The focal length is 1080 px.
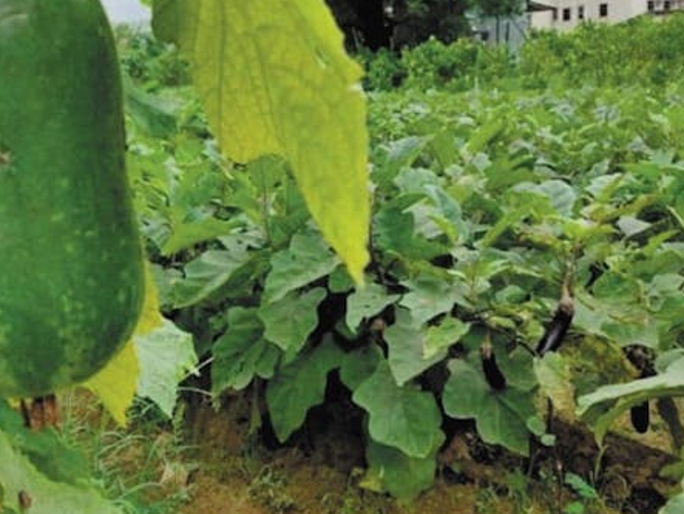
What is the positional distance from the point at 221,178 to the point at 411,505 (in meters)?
1.32

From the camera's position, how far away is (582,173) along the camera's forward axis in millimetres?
3831

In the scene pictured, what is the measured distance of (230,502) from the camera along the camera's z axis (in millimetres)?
2920

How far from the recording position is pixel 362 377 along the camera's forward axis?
2720 mm

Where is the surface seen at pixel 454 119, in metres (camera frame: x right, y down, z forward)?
(0.61, -0.74, 5.85)

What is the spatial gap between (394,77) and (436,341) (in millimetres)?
21727

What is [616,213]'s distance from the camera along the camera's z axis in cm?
260

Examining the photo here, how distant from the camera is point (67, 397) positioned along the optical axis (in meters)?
3.17

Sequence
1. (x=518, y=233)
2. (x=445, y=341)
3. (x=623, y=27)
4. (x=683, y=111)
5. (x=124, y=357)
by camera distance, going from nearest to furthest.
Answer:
(x=124, y=357), (x=445, y=341), (x=518, y=233), (x=683, y=111), (x=623, y=27)

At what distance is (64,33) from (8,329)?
16cm

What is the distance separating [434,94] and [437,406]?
29.3ft

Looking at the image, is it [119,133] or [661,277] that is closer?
[119,133]

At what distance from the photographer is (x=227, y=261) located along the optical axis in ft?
9.48

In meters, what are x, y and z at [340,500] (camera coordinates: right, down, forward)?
(0.00, 0.63, 2.82)

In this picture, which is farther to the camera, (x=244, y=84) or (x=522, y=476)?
(x=522, y=476)

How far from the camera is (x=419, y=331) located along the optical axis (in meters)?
2.52

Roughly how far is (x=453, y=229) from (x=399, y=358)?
0.32 meters

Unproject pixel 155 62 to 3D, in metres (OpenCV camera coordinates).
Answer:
(-3.25, -3.39, 18.74)

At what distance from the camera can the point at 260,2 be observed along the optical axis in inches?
22.8

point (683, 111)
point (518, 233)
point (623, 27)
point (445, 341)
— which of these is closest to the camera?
point (445, 341)

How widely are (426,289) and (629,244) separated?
80 cm

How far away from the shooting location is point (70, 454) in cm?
126
